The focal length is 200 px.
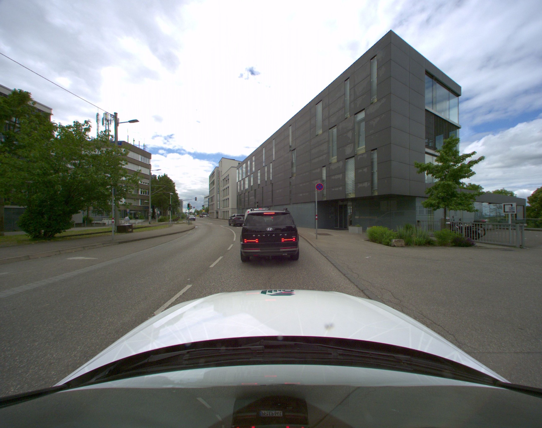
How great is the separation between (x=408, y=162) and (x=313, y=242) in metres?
9.64

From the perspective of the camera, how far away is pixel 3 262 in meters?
6.53

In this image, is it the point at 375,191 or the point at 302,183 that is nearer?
the point at 375,191

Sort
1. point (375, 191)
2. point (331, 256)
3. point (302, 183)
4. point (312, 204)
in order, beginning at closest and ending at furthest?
1. point (331, 256)
2. point (375, 191)
3. point (312, 204)
4. point (302, 183)

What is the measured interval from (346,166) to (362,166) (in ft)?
5.65

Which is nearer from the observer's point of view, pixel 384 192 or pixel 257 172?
pixel 384 192

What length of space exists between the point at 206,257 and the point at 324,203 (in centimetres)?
1586

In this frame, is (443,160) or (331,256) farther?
(443,160)

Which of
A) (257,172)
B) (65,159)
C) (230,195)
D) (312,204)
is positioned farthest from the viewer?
(230,195)

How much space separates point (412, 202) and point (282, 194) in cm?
1525

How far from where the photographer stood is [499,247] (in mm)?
9317

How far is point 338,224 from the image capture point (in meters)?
21.1

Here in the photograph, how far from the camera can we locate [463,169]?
30.0 feet

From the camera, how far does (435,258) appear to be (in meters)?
6.50

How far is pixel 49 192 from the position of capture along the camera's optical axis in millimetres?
9559

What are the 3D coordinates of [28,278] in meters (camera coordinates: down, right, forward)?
(1.68, -6.34, 5.23)

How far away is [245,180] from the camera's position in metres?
42.9

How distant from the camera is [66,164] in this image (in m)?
9.94

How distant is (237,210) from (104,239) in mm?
43987

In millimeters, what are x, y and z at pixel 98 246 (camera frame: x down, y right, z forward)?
(1659, -8701, 9989)

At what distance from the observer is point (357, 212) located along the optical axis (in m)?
19.1

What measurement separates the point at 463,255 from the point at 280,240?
6647 millimetres

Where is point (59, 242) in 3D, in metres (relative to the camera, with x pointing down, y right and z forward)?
(1.51, -10.99, 10.34)
